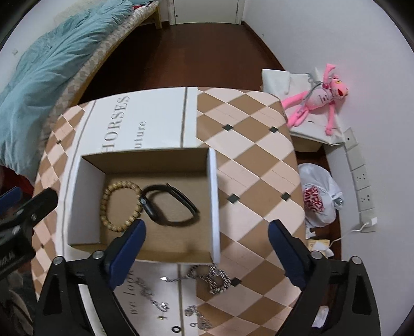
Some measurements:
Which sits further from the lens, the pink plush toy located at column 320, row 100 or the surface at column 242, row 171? The pink plush toy located at column 320, row 100.
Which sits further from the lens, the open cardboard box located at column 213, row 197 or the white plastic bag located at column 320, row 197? The white plastic bag.
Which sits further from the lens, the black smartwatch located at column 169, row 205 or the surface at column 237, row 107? The surface at column 237, row 107.
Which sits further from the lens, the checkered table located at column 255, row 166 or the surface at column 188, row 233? The checkered table located at column 255, row 166.
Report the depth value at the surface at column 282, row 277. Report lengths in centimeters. 17.6 cm.
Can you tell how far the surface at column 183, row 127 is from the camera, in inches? 10.4 in.
